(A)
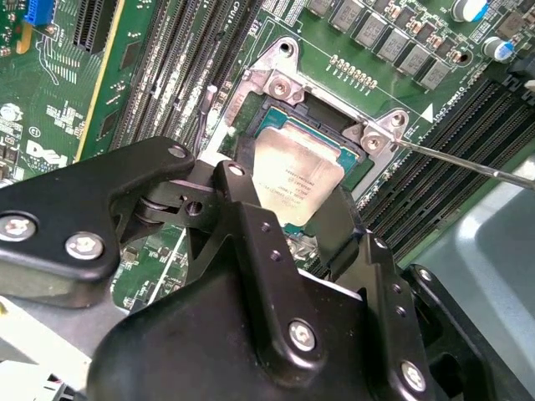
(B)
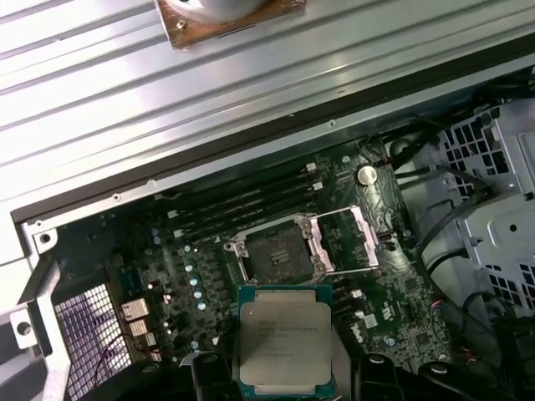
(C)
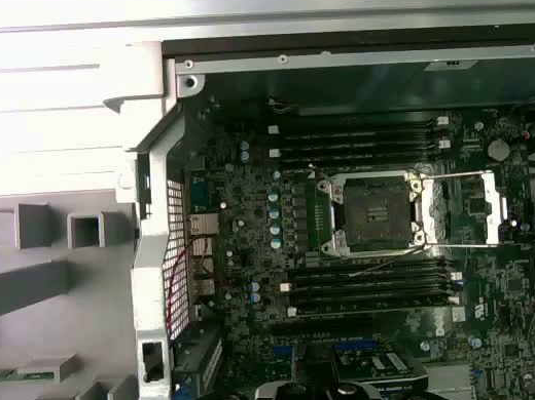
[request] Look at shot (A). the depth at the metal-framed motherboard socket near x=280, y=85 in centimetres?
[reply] 13.1 centimeters.
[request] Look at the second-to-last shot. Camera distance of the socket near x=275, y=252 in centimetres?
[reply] 34.5 centimeters.
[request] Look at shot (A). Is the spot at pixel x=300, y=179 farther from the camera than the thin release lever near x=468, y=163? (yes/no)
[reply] Yes.
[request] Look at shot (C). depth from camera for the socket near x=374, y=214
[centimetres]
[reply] 35.8 centimeters.
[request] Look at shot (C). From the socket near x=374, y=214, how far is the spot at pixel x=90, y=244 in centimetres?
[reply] 25.2 centimeters.
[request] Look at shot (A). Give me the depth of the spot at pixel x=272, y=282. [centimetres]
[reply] 7.0 centimeters.
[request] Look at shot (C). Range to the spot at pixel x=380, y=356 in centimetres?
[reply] 32.4 centimeters.
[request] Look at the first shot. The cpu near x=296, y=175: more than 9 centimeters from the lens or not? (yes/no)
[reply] Yes.
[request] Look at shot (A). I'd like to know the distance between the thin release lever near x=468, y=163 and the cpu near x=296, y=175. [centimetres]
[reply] 6.7 centimeters.
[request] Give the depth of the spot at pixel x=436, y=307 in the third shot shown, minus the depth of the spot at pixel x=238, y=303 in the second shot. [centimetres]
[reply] 18.4 centimeters.
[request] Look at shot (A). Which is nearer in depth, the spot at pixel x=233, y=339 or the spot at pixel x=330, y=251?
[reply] The spot at pixel x=233, y=339.
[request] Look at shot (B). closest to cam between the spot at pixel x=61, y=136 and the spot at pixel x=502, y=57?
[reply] The spot at pixel x=502, y=57.
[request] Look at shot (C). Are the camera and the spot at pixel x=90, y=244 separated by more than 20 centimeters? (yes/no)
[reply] Yes.
